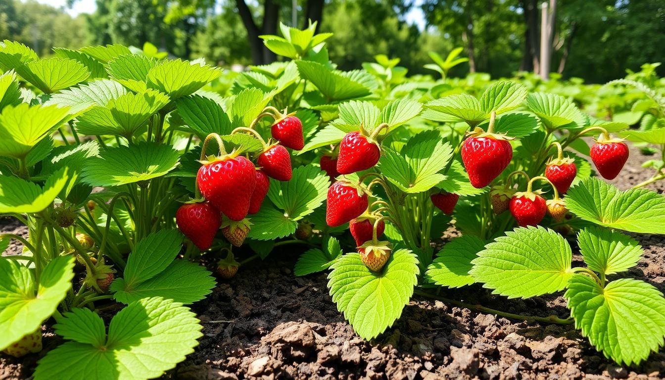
Input: Looking at the picture, what's the actual width of the strawberry near (228,184) (centimeters)? Reply in plain English.
Output: From the image, the width of the strawberry near (228,184) is estimated at 3.4 centimeters.
Input: How far into the scene is the green leaf near (525,263), counting from the camera (centimeters)? Reply in plain English.
Output: In camera coordinates, the green leaf near (525,263) has a depth of 30.5 centimeters.
